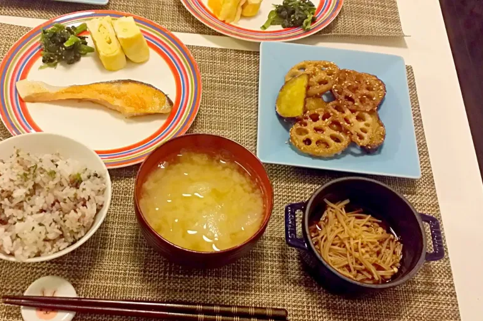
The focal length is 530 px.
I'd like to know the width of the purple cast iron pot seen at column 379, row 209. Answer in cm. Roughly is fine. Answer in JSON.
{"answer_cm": 13}

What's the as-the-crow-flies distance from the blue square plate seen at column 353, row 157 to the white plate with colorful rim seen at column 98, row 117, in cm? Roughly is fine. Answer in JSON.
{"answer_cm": 25}

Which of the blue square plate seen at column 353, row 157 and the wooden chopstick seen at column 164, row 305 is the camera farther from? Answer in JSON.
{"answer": "blue square plate"}

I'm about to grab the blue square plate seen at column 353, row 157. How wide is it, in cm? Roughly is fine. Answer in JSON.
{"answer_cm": 17}

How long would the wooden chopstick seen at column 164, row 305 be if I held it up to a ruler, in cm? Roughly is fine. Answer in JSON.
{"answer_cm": 22}

